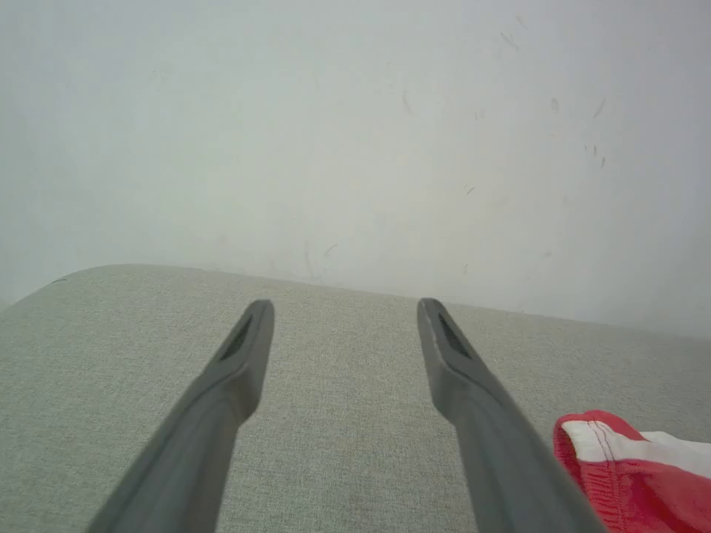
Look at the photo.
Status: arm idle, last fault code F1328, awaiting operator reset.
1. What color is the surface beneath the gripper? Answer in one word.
Gray
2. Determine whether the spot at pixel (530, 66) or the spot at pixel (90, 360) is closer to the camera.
The spot at pixel (90, 360)
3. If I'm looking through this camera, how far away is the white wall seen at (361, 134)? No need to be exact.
52 cm
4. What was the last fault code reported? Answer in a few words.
F1328
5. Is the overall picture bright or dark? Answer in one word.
Bright
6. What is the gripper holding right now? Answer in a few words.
Nothing, it's empty
